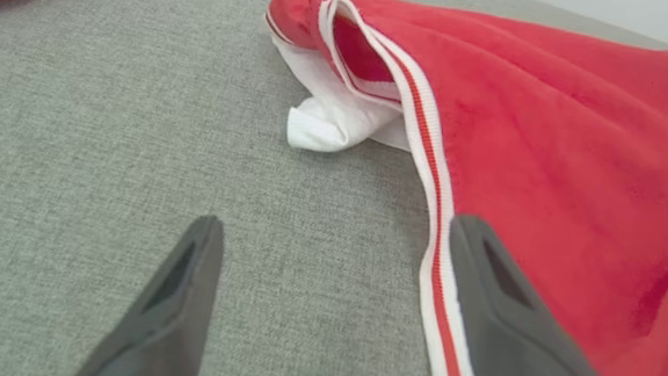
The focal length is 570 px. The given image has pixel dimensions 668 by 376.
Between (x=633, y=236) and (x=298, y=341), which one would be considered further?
(x=633, y=236)

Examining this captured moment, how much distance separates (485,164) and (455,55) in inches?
1.70

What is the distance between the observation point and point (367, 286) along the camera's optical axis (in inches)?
7.03

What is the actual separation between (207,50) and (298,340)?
13.9 cm

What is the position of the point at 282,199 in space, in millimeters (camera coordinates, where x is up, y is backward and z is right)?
(-4, -195, -18)

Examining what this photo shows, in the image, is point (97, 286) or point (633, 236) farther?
point (633, 236)

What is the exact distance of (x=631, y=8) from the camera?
0.606 m

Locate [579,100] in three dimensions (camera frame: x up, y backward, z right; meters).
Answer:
(0.035, -0.229, 0.098)

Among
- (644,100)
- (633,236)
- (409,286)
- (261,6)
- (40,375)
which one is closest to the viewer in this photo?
(40,375)

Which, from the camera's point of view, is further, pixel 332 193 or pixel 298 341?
pixel 332 193

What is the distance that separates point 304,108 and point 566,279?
10.9 centimetres

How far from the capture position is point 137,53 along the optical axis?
0.762 ft

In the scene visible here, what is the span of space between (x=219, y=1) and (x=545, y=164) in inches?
6.70

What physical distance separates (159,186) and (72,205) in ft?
0.089

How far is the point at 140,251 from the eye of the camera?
6.67 inches

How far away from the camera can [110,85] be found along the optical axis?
0.707 ft

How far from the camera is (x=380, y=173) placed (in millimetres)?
214

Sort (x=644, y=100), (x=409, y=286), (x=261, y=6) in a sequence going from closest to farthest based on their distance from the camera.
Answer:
(x=409, y=286)
(x=644, y=100)
(x=261, y=6)

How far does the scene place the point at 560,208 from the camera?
0.208 metres

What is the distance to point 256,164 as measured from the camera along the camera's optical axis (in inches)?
8.00

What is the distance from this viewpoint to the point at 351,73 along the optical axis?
202 mm

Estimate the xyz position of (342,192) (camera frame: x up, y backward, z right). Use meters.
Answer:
(-0.002, -0.203, 0.003)

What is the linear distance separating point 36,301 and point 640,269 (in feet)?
0.650
